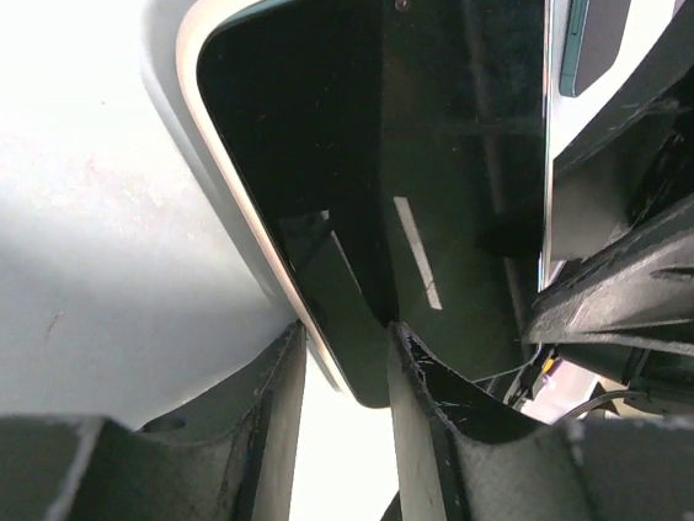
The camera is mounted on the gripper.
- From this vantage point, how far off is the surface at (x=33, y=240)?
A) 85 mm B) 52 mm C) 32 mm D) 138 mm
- A) 85 mm
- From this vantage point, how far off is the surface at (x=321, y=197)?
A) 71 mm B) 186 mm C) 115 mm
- C) 115 mm
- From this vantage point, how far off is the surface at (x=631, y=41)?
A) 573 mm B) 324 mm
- B) 324 mm
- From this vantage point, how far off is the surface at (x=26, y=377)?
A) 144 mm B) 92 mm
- B) 92 mm
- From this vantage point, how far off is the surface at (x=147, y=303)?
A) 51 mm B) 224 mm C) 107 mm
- C) 107 mm
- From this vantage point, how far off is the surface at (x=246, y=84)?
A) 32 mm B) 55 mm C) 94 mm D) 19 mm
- C) 94 mm
